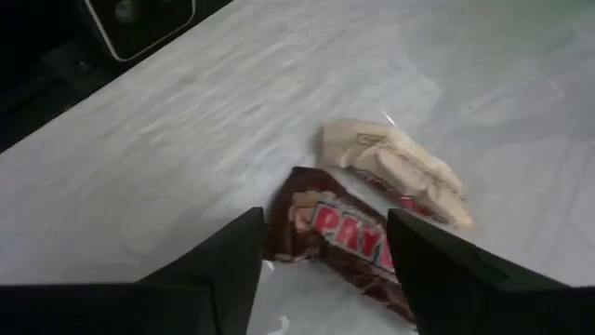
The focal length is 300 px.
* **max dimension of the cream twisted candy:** 74 mm
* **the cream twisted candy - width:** 26 mm
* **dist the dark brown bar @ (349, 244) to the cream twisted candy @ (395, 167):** 41 mm
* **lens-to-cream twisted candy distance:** 130 mm
